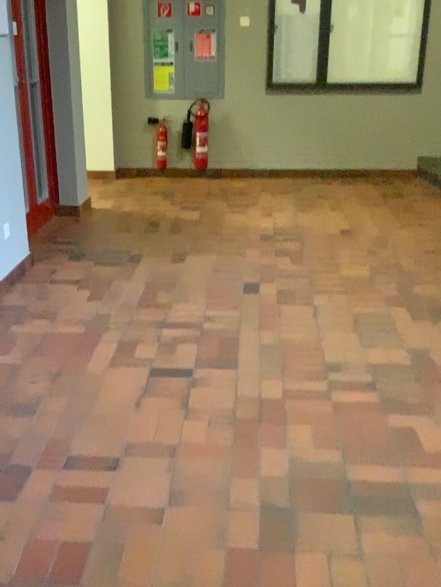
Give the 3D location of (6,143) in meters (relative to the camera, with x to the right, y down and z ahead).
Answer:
(-1.27, -0.89, 4.63)

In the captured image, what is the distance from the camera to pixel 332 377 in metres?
3.51

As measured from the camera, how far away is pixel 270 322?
13.7 ft

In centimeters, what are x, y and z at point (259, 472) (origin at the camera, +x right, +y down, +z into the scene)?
(14, 63, 273)

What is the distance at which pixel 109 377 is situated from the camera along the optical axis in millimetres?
3478

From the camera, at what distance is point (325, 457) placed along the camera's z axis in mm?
2828

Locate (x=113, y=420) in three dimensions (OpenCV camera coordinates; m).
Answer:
(-0.43, 0.51, 3.08)

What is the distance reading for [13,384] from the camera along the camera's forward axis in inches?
133

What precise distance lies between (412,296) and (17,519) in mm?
2892

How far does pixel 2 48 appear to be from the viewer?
4.51 m

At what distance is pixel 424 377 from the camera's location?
3.52 metres

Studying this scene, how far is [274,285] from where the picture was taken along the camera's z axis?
477cm

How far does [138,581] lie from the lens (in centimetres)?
215

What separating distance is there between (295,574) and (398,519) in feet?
1.47
